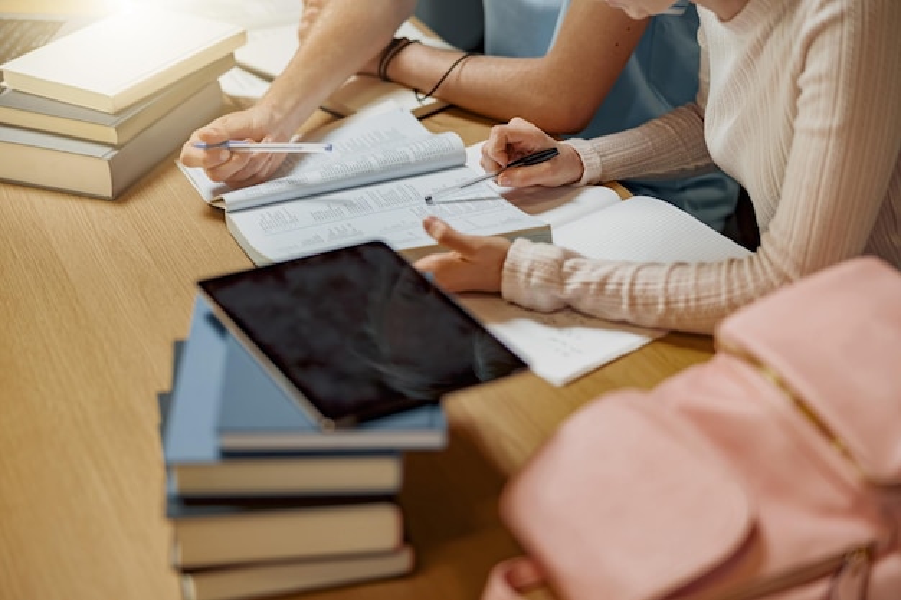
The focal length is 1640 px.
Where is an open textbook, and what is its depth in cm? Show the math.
Position in the image: (364, 193)
Opposite edges: (203, 199), (540, 219)
Size in pixels = sqrt((540 - 203)**2 + (219 - 199)**2) = 338 px
True size ~ 32.9 cm
Depth = focal length * true size / size in pixels = 1640 * 32.9 / 338 = 159.6 cm
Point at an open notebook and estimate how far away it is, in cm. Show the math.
Position in the image: (596, 239)
Opposite edges: (510, 346), (671, 205)
Size in pixels = sqrt((671 - 510)**2 + (346 - 205)**2) = 214 px
True size ~ 20.1 cm
Depth = focal length * true size / size in pixels = 1640 * 20.1 / 214 = 154.0 cm
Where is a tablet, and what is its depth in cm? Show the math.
Position in the image: (356, 334)
Opposite edges: (200, 291), (523, 369)
Size in pixels = sqrt((523 - 200)**2 + (369 - 291)**2) = 332 px
True size ~ 25.0 cm
Depth = focal length * true size / size in pixels = 1640 * 25.0 / 332 = 123.5 cm
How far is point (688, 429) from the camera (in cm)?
116.2
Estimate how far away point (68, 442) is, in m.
1.32
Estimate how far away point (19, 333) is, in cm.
144.2
